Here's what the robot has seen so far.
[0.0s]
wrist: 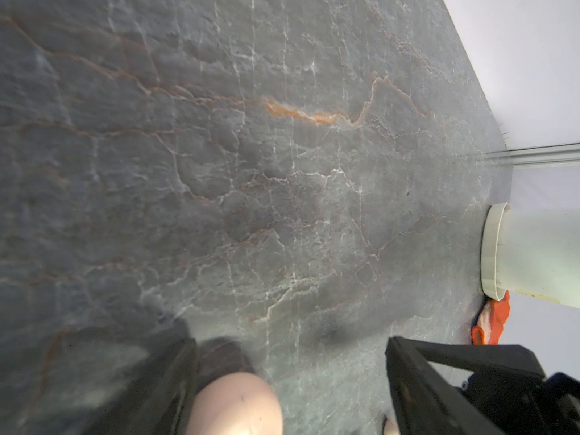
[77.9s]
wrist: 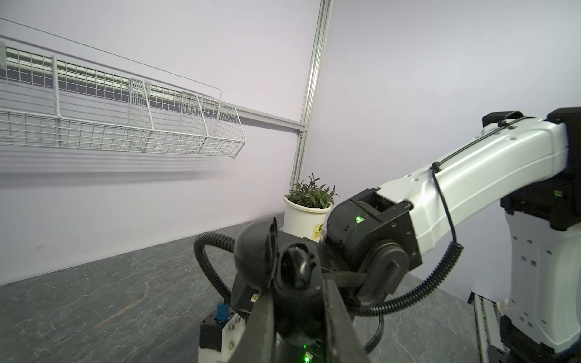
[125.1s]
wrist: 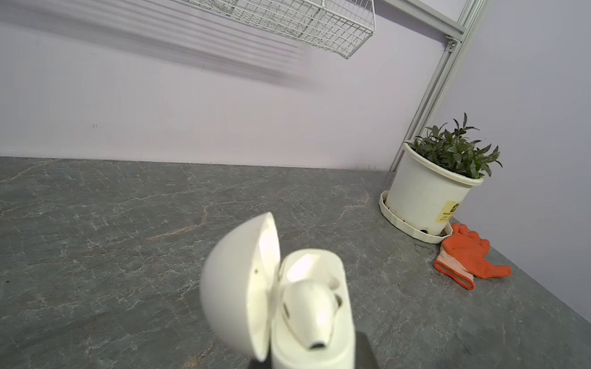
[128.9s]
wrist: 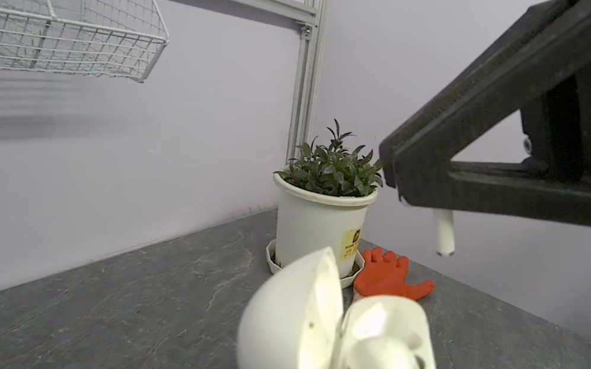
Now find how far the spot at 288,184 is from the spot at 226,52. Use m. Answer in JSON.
{"answer_m": 0.289}
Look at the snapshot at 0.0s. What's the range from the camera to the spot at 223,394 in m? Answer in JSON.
{"answer_m": 0.093}
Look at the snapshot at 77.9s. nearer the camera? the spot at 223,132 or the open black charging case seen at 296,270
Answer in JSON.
{"answer": "open black charging case seen at 296,270"}
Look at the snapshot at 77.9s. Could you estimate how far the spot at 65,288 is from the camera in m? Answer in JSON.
{"answer_m": 0.388}
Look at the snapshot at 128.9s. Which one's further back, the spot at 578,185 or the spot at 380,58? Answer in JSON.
{"answer": "spot at 380,58"}
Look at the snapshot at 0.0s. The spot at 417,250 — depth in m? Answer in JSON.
{"answer_m": 0.240}
